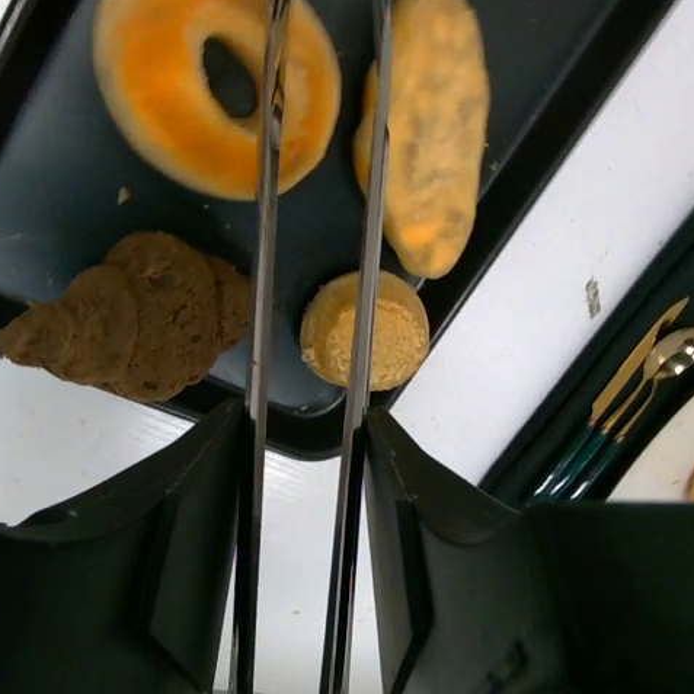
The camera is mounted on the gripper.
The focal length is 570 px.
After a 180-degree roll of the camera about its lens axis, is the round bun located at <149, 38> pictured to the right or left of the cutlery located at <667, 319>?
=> right
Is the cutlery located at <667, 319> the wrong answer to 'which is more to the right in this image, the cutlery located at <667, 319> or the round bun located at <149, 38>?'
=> no
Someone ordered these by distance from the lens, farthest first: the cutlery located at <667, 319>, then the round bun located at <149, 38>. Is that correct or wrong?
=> correct
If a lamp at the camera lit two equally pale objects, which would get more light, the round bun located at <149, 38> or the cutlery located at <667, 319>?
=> the round bun
